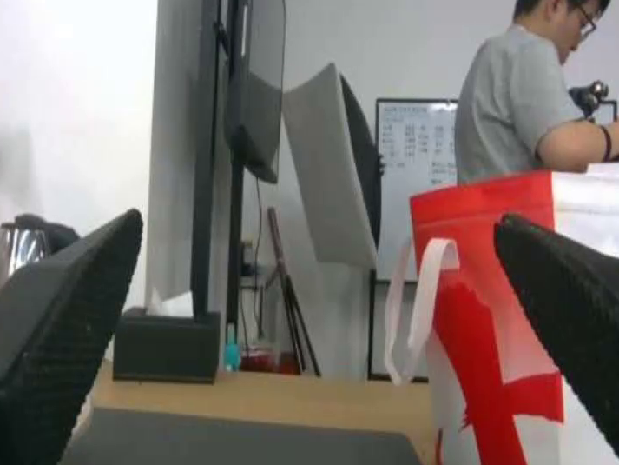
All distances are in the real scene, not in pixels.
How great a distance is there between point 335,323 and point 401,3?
191.5cm

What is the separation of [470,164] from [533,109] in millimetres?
215

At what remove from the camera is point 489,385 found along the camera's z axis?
0.393m

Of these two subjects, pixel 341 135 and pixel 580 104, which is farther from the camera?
pixel 341 135

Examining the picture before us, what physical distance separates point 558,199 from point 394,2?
3.075 metres

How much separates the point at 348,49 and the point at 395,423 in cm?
278.0

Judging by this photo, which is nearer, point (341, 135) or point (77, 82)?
point (77, 82)

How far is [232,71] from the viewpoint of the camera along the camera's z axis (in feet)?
2.892

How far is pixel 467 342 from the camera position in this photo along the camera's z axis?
0.411 meters

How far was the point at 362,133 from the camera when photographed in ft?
6.195

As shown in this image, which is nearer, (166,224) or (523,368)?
(523,368)

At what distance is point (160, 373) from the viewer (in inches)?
32.13

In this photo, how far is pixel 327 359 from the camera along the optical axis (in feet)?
11.343

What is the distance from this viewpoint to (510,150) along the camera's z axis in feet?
3.719

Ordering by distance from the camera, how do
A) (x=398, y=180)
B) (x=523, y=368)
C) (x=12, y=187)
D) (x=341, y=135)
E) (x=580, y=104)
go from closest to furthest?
(x=523, y=368)
(x=12, y=187)
(x=580, y=104)
(x=341, y=135)
(x=398, y=180)

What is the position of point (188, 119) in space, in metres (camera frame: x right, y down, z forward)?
(-0.336, -0.236, 1.156)

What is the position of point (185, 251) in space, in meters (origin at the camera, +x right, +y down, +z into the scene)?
(-0.348, 0.041, 1.167)

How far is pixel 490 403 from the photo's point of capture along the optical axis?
0.392 meters

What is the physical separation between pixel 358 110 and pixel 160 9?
109.0cm

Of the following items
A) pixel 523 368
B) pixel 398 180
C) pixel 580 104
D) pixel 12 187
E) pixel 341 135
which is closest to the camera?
pixel 523 368

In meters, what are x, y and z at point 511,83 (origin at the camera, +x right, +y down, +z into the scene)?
(0.510, -0.281, 1.084)

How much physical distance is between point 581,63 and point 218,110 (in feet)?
9.380

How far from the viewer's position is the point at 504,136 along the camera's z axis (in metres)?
1.131
